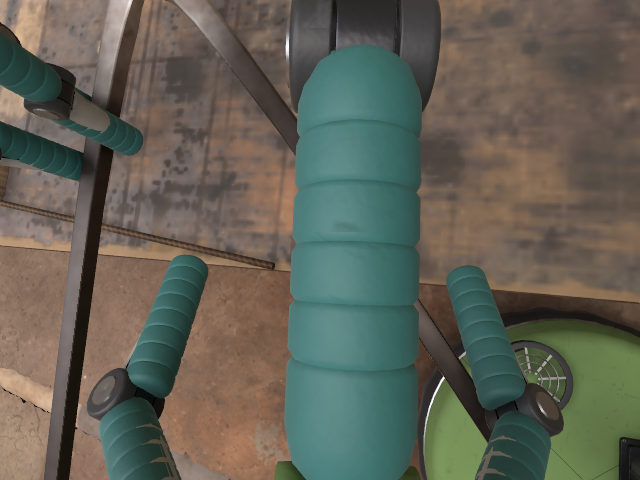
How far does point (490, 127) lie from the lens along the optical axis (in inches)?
8.05

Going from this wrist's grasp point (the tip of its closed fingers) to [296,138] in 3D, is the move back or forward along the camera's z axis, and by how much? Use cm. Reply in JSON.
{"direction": "forward", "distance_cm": 3.2}

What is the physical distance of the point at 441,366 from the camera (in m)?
0.139

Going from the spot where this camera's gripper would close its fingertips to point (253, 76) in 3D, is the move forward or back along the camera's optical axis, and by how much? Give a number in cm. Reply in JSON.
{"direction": "forward", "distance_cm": 4.0}

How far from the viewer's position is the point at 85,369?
4.336 ft

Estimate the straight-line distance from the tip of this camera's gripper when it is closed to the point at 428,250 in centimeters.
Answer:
9.1

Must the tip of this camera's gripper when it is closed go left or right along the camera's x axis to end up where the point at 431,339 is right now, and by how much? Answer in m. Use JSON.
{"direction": "right", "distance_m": 0.035}

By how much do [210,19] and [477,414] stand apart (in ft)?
0.619

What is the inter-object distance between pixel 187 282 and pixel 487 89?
0.566 feet

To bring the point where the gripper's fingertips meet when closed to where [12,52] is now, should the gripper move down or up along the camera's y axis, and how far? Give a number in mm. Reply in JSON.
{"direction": "up", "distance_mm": 46}

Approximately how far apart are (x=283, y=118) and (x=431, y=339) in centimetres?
10.1

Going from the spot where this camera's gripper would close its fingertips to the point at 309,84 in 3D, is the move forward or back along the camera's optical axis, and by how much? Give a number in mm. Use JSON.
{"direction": "back", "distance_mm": 87}

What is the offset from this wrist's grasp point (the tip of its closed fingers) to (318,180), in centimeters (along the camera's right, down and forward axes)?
(-0.4, 0.4, -8.9)

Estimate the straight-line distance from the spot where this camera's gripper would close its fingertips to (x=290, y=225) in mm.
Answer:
99

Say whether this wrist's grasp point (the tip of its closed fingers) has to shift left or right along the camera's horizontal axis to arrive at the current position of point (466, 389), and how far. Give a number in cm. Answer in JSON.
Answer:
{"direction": "right", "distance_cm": 4.5}

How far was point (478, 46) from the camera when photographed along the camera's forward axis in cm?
21.2

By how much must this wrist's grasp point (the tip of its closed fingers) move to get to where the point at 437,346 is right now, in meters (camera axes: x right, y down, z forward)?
(0.037, 0.047, 0.010)

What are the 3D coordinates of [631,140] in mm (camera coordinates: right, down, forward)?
(141, -45, 186)

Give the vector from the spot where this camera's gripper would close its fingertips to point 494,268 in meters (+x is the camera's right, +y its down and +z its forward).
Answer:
(0.079, 0.024, 0.064)

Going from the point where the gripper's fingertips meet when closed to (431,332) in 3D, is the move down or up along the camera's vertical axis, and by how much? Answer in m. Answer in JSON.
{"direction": "down", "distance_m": 0.042}
